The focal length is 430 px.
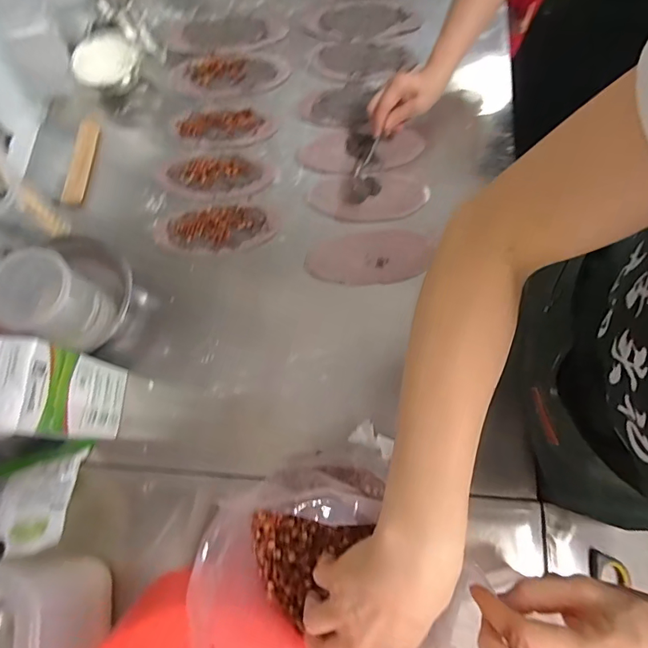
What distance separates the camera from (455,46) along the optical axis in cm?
63.8

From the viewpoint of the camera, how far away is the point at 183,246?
2.169 feet

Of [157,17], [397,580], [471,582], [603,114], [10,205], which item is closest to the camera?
[603,114]

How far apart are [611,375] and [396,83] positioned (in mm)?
494

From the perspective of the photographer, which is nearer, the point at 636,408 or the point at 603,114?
the point at 603,114

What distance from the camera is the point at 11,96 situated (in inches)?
27.38

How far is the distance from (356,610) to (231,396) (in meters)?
0.35

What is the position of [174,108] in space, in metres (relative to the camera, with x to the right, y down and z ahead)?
(-0.279, -0.402, 0.806)

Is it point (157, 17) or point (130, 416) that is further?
point (157, 17)

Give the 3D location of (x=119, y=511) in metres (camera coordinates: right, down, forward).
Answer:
(-0.311, 0.285, 0.657)

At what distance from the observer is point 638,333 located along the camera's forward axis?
0.29 metres

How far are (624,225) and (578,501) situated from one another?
1.291 feet

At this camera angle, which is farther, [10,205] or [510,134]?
[510,134]

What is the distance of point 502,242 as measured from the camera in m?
0.28

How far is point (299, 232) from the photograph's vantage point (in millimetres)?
667

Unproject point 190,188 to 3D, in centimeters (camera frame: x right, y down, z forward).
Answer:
(-21.3, -21.7, 69.0)

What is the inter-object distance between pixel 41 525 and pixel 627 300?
0.60 metres

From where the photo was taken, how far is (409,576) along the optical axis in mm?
269

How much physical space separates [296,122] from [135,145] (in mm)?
329

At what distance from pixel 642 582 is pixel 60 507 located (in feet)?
2.30

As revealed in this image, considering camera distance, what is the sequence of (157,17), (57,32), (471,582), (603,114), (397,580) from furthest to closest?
(157,17)
(57,32)
(471,582)
(397,580)
(603,114)

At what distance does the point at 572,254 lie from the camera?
0.884 feet

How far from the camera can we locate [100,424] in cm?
55.2
